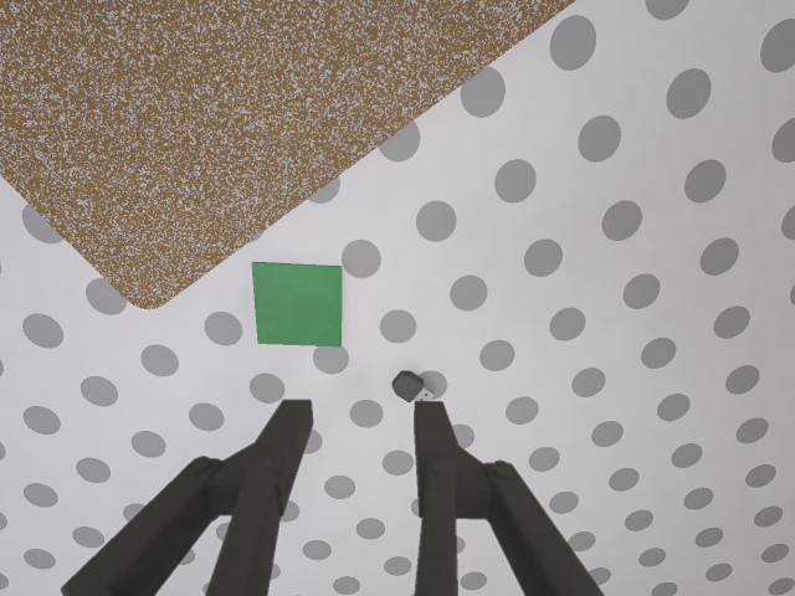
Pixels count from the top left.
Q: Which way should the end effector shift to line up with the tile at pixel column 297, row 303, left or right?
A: left
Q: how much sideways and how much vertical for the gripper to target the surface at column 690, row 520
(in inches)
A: right: 10.6 inches; down: 8.5 inches
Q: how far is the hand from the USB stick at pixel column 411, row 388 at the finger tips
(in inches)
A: 5.2 inches
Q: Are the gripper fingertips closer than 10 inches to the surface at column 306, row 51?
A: yes
